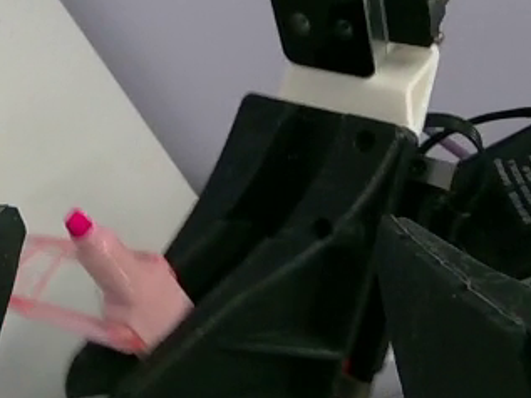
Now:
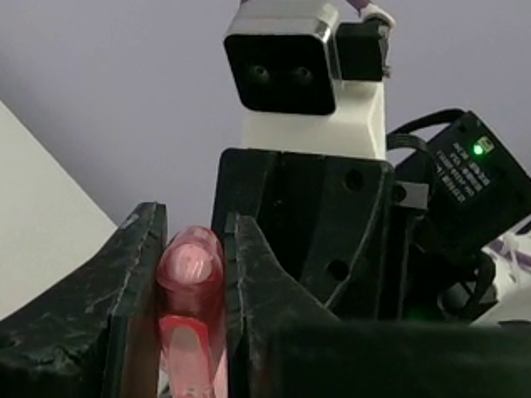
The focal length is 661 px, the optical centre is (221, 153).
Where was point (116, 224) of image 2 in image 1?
[150, 128]
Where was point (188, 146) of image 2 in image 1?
[236, 60]
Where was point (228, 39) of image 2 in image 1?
moved
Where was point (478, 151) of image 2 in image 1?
moved
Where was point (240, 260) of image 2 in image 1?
on the gripper
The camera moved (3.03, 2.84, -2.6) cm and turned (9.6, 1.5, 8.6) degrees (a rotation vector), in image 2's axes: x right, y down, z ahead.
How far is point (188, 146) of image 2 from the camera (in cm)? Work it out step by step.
Match in image 1: (236, 60)
Lens distortion: small
With the camera's turn undone = (236, 60) rotated by (-9.6, -1.5, -8.6) degrees = (213, 171)
Shift in x = 213 - 188 = 25 px
Pixels from centre = 213 - 221 = -8 px
Depth = (focal length * move right - pixels from centre * move ahead) / shift = (661 * 3.03 - (-8) * (-2.6)) / 25 = (2002.83 - 20.8) / 25 = 1982.03 / 25 = 79.3 cm
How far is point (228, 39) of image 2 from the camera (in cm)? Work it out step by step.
Match in image 1: it moved, so can't triangulate
Depth: about 25.6 cm
